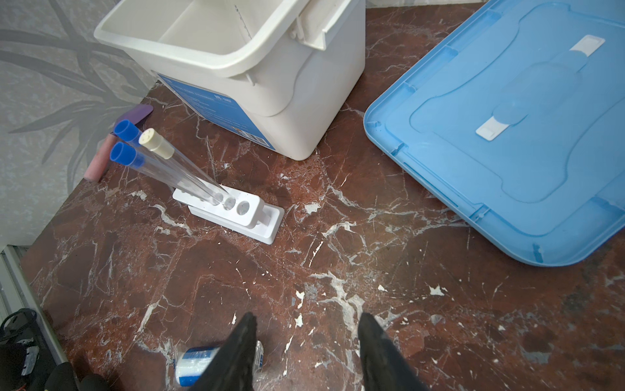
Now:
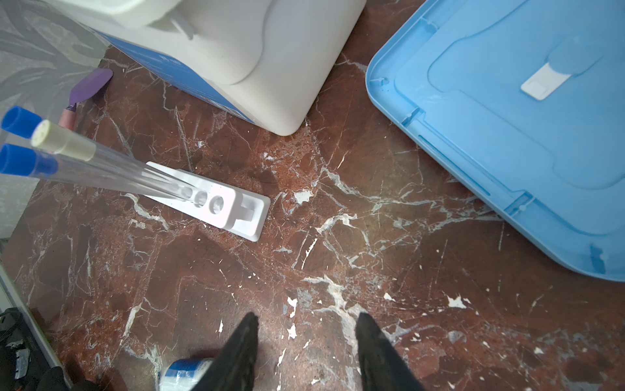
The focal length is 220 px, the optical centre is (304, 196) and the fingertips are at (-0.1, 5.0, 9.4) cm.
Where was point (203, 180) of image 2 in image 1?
[232, 189]
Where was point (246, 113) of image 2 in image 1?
[271, 140]
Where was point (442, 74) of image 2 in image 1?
[420, 120]
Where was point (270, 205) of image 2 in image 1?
[284, 214]
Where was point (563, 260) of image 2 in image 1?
[515, 254]
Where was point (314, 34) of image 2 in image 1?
[327, 87]
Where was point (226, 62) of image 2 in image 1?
[270, 101]
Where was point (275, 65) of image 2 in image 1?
[299, 106]
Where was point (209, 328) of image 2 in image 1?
[223, 321]
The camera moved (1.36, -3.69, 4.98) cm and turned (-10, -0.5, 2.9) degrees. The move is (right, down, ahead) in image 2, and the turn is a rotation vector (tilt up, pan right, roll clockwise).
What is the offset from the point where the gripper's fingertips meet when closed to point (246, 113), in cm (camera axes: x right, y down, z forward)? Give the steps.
Same point in image 1: (271, 140)
Lens distortion: small
Without the rotation = (271, 140) rotated by (10, 0.5, -2.9) degrees = (267, 99)
Shift in x = 267 - 246 = 21 px
Pixels from centre = 267 - 304 = -37 px
Depth = (focal length * move right - pixels from centre * move ahead) / shift = (220 * 1.36 - (-37) * 4.98) / 21 = (299.2 - (-184.26)) / 21 = 483.46 / 21 = 23.0 cm
Right of the camera ~ -6.0 cm
Down from the camera ~ -8.1 cm
From the fingertips = (right, down, depth) - fingertips = (-6.0, -8.1, 23.0) - (-0.1, 5.0, 9.4) = (-5.9, -13.1, 13.6) cm
Between the fingers? no
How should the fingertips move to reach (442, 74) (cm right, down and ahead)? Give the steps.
Same point in image 1: (420, 120)
Lens distortion: small
Without the rotation = (420, 120) rotated by (10, 0.5, -2.9) degrees = (427, 67)
Shift in x = 427 - 442 = -15 px
Pixels from centre = 427 - 304 = 123 px
Depth = (focal length * move right - pixels from centre * move ahead) / shift = (220 * 1.36 - 123 * 4.98) / (-15) = (299.2 - 612.54) / (-15) = -313.34 / (-15) = 20.9 cm
Right of the camera ~ 13.1 cm
Down from the camera ~ -10.9 cm
From the fingertips = (right, down, depth) - fingertips = (13.1, -10.9, 20.9) - (-0.1, 5.0, 9.4) = (13.2, -15.9, 11.5) cm
Between the fingers? no
